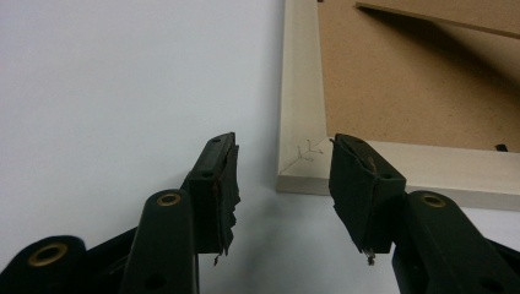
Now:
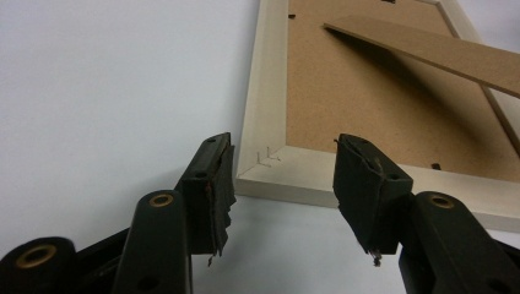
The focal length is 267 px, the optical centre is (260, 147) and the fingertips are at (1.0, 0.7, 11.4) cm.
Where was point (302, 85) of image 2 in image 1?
[338, 71]
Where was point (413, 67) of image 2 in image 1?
[463, 38]
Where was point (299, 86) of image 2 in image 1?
[336, 72]
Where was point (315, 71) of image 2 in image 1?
[351, 55]
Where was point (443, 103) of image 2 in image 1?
[503, 75]
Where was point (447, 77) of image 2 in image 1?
[505, 45]
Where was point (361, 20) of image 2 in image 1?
out of view
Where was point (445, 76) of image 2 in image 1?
[503, 44]
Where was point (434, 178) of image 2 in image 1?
[501, 161]
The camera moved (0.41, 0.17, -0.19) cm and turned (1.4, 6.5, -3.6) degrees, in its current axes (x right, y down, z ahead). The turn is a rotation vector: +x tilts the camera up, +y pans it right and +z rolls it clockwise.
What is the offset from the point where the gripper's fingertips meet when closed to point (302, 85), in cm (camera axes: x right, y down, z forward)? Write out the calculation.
Match in image 1: (338, 71)
Lens distortion: small
With the camera's turn undone = (338, 71) rotated by (-1.4, -6.5, 3.6) degrees = (310, 84)
Shift in x = 310 − 302 = 8 px, too small to triangulate
Depth by eye ≈ 17.3 cm
Right of the camera = (x − centre x) × depth / focal length = (302 − 260) × 17.3 / 267 = 2.7 cm
Down from the camera = (y − centre y) × depth / focal length = (85 − 147) × 17.3 / 267 = -4.0 cm
From the fingertips = (right, down, depth) − fingertips = (2.7, -4.0, 17.3) − (1.0, 0.7, 11.4) = (1.7, -4.7, 5.9) cm
Would closing now pinch that exact spot? no
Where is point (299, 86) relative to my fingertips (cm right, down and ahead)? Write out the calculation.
Match in image 1: (336, 72)
Lens distortion: small
With the camera's turn undone = (336, 72) rotated by (-1.4, -6.5, 3.6) degrees = (308, 85)
Shift in x = 308 − 299 = 9 px, too small to triangulate
Depth by eye ≈ 17.3 cm
Right of the camera = (x − centre x) × depth / focal length = (299 − 260) × 17.3 / 267 = 2.5 cm
Down from the camera = (y − centre y) × depth / focal length = (86 − 147) × 17.3 / 267 = -4.0 cm
From the fingertips = (right, down, depth) − fingertips = (2.5, -4.0, 17.3) − (1.0, 0.7, 11.4) = (1.5, -4.7, 5.9) cm
Would closing now pinch that exact spot? no
